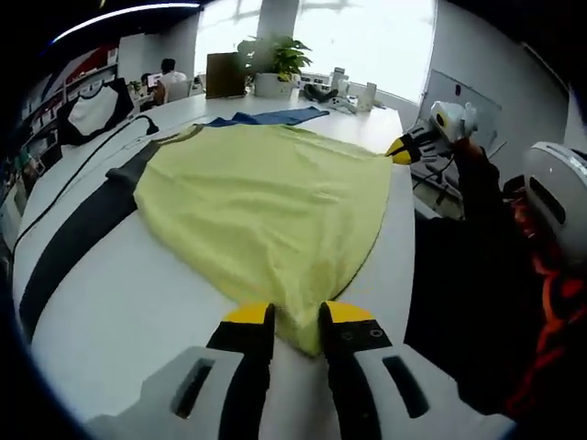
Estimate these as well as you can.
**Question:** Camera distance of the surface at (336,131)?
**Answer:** Approximately 0.445 m

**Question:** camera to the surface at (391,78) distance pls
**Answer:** Approximately 1.634 m

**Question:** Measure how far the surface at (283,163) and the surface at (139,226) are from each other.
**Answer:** Approximately 0.207 m

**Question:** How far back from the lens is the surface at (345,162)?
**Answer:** Approximately 0.299 m

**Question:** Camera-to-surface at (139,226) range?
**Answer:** Approximately 0.150 m

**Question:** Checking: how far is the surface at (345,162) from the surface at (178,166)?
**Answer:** Approximately 0.261 m

